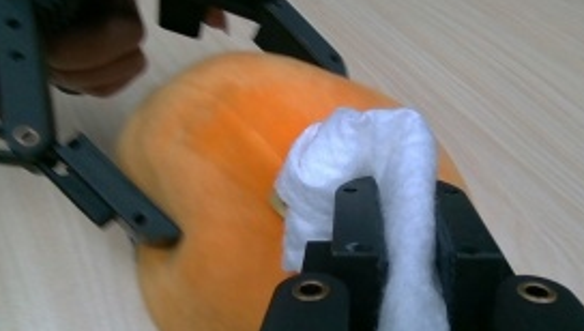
Looking at this photo, what's the depth of the bunched white wipe located at x=411, y=220? Measure in mm. -> 85
Give me the depth of the plush toy located at x=207, y=205. Measure in mm. -> 119
Is the spot at x=243, y=112 set back farther from the camera than the spot at x=482, y=261? (Y/N) -> Y
How far is the spot at x=86, y=175 from me, looking through this camera? Measure in mm. -> 138
What's the depth of the spot at x=333, y=65 in this frame? Measure in mm. -> 174
